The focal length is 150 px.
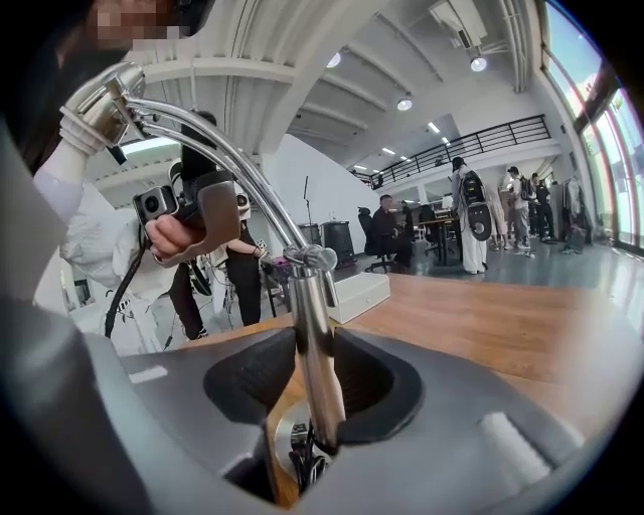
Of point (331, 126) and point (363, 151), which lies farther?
point (363, 151)

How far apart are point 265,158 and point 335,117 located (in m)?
4.75

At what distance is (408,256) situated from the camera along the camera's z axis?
2271 millimetres

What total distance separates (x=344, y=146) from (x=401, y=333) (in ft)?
28.39

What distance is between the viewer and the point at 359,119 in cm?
510.7

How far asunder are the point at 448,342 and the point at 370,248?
2.28 m

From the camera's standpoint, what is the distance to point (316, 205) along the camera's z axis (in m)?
3.35

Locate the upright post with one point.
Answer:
(308, 323)

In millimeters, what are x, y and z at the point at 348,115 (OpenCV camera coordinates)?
(1196, -5702, 4881)

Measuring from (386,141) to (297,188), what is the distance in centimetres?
554.0

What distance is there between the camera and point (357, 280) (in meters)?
0.58

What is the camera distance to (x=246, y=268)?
4.209 feet

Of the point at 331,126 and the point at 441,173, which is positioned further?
the point at 331,126

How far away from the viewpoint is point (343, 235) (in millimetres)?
3337

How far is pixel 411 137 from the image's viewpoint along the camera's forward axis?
196.96 inches

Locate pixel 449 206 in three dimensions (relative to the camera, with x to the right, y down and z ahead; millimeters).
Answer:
(2085, -765, 1948)

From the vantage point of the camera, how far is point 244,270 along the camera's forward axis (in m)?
1.28

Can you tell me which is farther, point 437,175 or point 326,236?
point 437,175
